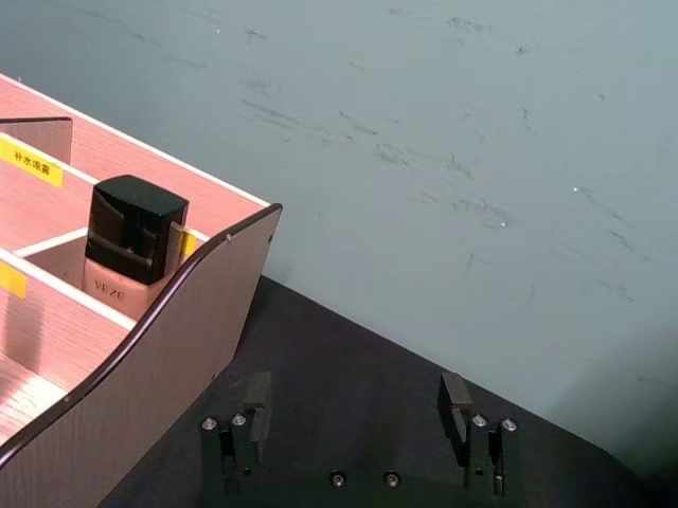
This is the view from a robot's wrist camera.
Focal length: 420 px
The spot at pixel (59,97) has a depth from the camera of 47.4 centimetres.
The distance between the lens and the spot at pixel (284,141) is 41.1 centimetres.
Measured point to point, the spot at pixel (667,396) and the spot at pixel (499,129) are 29.6 centimetres apart.
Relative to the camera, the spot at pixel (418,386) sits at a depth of 37.9 centimetres.
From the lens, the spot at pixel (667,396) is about 38.6 centimetres away.
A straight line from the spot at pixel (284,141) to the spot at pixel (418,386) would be 26.6 centimetres long.
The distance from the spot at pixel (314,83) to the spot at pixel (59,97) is 31.1 centimetres.
